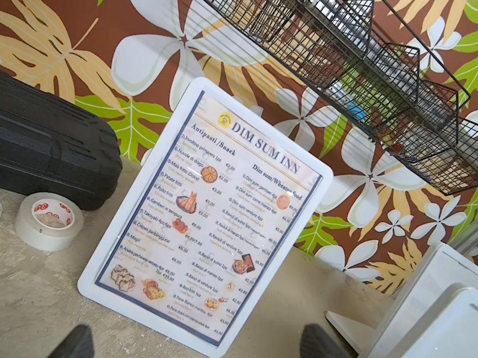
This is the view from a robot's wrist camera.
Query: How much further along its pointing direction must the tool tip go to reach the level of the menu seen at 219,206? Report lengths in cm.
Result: 17.6 cm
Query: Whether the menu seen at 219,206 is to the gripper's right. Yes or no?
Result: Yes
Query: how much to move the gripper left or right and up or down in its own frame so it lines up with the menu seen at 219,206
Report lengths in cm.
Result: 1.7 cm right, 6.5 cm down
